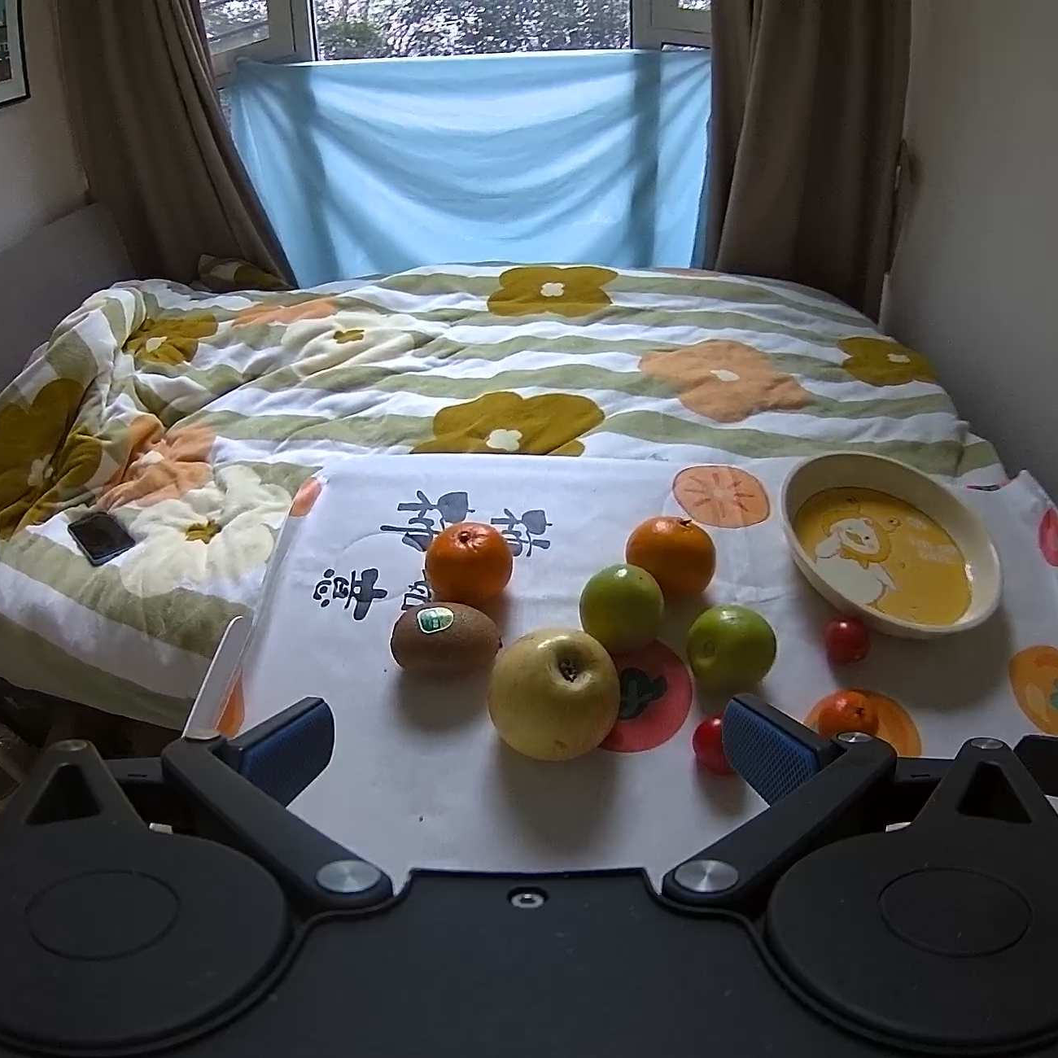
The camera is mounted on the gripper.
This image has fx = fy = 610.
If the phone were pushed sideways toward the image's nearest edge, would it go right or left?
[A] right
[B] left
B
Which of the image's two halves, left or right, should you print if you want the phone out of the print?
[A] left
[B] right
B
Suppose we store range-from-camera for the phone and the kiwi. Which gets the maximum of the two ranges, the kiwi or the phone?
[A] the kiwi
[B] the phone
B
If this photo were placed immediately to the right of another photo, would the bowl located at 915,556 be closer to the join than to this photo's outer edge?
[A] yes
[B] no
B
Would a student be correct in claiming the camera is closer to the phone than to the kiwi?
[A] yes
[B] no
B
